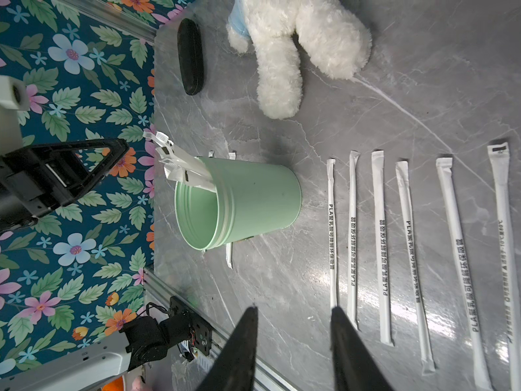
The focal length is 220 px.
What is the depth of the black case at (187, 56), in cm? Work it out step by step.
Physical size ≈ 6.1 cm
Edge pixels: (178, 57), (203, 55)
Apparent size = √((203 − 178)² + (57 − 55)²) = 25 px
Depth = focal length × physical size ÷ apparent size = 220 × 6.1 ÷ 25 = 53.7 cm
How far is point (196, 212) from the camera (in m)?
0.321
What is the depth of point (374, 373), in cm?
6.1
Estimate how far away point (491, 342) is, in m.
0.225
